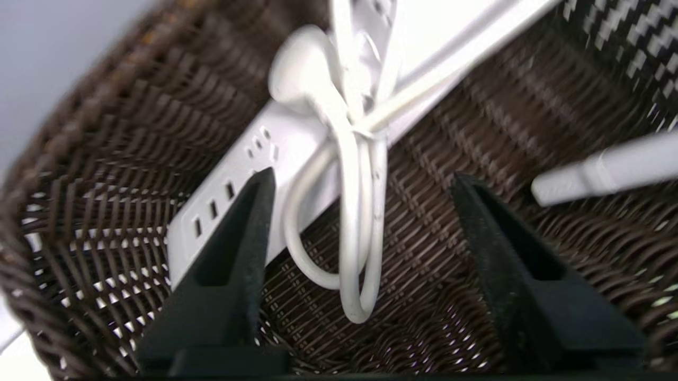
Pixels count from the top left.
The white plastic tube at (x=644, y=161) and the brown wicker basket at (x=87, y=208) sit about 23.3 cm from each other.
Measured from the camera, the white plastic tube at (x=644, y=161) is 12.4 cm away.
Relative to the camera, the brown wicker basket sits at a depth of 15.8 cm.
